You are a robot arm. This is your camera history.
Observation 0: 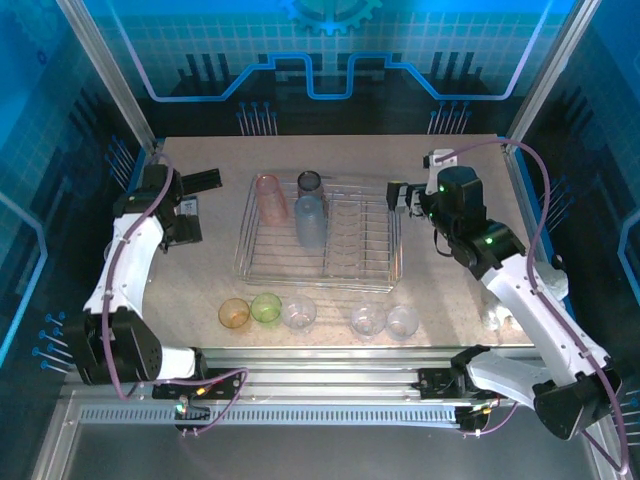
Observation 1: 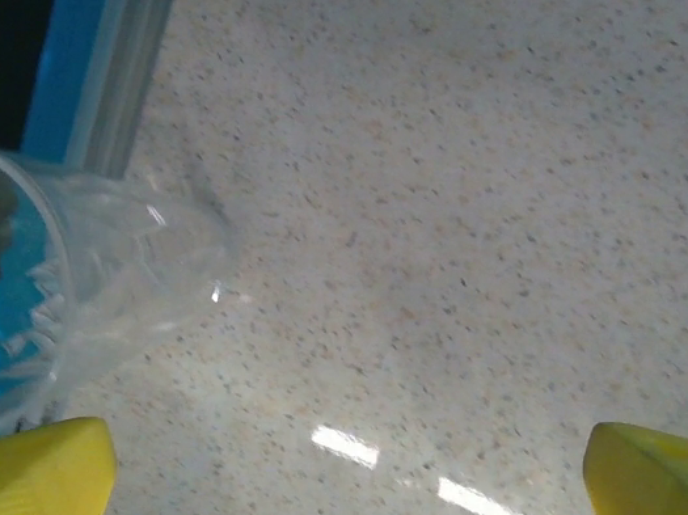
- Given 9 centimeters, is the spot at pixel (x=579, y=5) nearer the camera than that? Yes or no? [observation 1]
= No.
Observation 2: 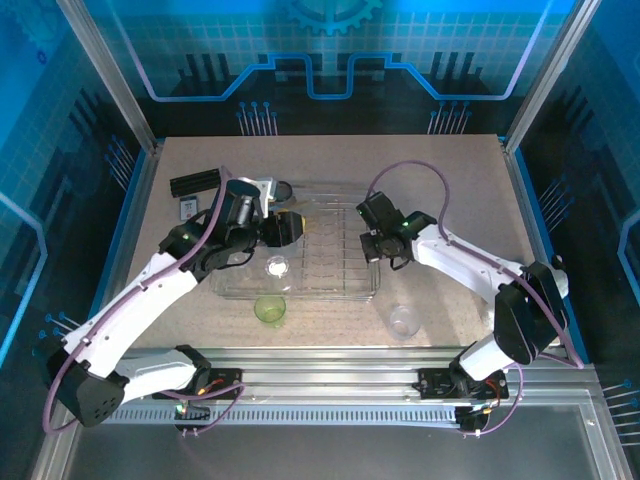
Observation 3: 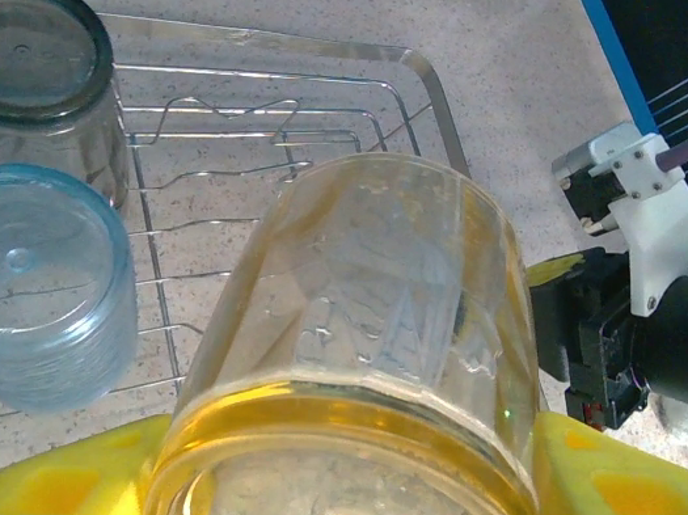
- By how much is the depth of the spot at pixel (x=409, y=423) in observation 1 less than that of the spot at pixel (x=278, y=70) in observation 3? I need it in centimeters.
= 17.8
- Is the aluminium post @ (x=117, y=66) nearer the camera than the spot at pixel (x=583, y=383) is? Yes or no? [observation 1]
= No.
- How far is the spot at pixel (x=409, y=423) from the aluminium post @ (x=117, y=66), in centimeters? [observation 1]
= 24.7
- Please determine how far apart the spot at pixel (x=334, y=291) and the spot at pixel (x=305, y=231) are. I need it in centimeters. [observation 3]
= 1.7
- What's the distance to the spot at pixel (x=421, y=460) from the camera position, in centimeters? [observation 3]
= 6.2
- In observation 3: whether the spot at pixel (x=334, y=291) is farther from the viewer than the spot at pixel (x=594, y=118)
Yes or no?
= No.
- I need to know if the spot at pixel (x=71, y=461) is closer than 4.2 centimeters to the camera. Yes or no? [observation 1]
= No.
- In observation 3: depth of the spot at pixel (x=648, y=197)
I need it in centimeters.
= 20.2
